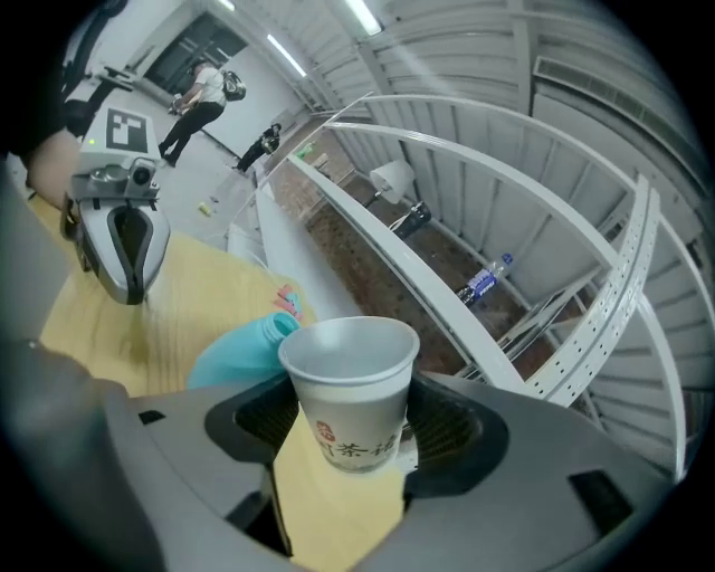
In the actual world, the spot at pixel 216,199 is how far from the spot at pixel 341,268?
Around 1.90 meters.
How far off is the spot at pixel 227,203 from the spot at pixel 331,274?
Around 1.94 meters.
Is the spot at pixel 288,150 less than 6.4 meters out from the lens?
Yes.
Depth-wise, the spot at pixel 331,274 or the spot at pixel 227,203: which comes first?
The spot at pixel 331,274.
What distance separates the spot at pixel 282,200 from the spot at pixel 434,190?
Around 2.35 meters.
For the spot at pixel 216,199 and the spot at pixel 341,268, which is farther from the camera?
The spot at pixel 216,199.
